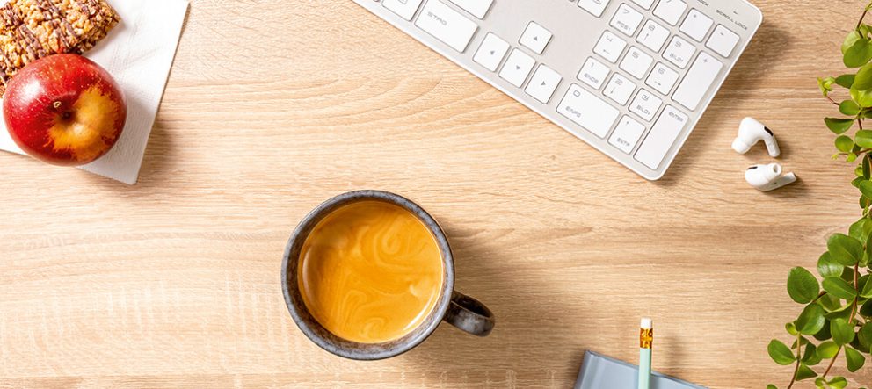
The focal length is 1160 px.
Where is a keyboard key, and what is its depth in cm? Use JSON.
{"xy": [661, 138], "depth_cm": 65.4}
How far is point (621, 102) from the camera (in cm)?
65.4
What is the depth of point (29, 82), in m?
0.631
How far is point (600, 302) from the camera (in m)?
0.667
